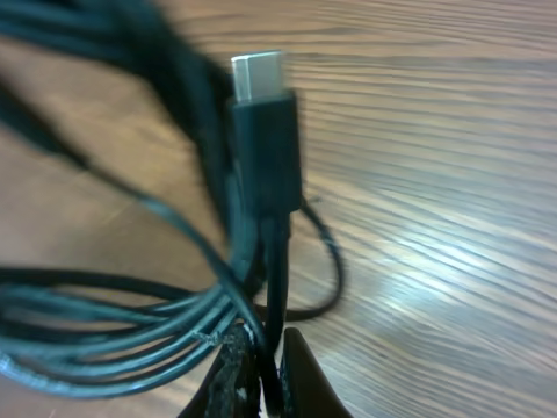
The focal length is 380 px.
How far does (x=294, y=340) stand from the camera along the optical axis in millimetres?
82

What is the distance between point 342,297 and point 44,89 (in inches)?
14.45

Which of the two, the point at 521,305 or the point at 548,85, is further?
the point at 548,85

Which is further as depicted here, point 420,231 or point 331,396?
point 420,231

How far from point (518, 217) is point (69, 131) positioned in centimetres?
38.0

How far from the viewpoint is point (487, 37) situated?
0.843 feet

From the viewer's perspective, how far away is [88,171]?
336mm

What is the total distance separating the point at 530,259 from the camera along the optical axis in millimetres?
216

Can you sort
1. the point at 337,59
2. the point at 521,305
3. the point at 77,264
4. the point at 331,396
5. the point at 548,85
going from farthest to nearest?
the point at 77,264 → the point at 337,59 → the point at 548,85 → the point at 521,305 → the point at 331,396

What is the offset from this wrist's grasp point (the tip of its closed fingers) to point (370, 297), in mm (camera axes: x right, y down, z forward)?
(59, 22, 143)

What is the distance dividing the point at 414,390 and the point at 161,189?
0.23 meters

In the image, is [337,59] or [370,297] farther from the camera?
[337,59]

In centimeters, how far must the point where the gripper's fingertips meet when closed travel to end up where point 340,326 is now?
15.5

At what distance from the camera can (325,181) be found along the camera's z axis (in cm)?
26.7

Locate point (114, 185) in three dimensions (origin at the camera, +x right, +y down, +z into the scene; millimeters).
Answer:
(-143, -21, 326)

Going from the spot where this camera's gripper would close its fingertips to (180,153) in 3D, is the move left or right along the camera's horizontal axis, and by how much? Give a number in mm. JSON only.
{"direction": "left", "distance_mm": 81}

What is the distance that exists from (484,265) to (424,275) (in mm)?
35

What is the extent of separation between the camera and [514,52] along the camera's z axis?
0.816ft

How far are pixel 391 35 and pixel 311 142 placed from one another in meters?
0.10

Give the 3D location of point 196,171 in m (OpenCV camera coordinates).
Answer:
(-0.066, -0.030, 0.303)

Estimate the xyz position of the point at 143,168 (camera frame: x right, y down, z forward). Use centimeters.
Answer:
(-11.5, -3.4, 32.0)

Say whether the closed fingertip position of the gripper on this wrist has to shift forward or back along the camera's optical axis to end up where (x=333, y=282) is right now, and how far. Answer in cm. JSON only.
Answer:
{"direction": "forward", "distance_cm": 15.3}

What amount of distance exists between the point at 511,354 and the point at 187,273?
0.21m

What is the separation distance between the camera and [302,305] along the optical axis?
25.0cm

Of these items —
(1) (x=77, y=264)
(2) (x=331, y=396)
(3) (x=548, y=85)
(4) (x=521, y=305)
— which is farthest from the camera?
(1) (x=77, y=264)

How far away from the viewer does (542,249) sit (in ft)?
0.71

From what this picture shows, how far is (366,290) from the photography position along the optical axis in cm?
24.0
